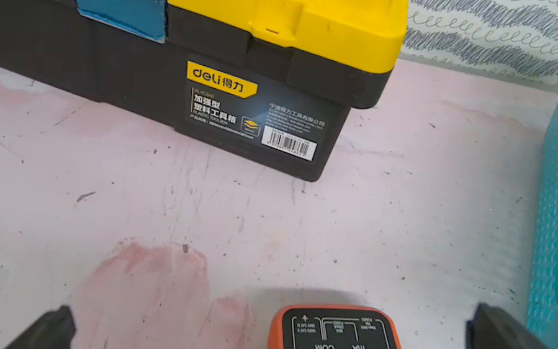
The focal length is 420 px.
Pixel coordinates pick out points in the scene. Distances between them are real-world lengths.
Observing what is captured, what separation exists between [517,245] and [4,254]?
1.254ft

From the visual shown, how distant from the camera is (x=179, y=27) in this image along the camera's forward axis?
0.259 meters

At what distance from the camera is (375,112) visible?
0.430 metres

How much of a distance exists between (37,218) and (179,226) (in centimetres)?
9.6

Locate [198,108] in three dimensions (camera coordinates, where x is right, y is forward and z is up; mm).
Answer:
(-64, 325, 50)

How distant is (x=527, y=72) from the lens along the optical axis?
0.550 meters

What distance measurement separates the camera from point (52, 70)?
34.3 centimetres

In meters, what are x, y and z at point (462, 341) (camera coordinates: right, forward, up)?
(0.123, 0.306, -0.102)

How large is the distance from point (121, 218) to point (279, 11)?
0.178m

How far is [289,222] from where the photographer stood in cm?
33.2

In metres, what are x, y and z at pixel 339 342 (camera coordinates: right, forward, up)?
(0.033, 0.253, -0.085)

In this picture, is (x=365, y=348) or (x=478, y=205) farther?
(x=478, y=205)

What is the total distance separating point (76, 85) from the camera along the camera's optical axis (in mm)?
348

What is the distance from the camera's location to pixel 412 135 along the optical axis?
1.378ft

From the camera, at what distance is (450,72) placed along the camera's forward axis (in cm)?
50.3

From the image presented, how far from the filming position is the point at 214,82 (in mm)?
300

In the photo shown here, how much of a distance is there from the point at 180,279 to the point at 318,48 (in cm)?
16.8

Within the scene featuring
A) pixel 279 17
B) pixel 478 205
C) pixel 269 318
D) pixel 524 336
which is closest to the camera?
pixel 524 336

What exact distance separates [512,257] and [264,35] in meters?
0.265

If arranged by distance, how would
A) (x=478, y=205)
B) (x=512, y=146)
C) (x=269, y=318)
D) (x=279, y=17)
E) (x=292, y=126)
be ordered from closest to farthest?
(x=279, y=17)
(x=269, y=318)
(x=292, y=126)
(x=478, y=205)
(x=512, y=146)

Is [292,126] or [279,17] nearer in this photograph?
[279,17]

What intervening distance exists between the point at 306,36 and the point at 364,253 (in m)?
0.166

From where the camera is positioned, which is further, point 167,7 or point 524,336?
point 167,7
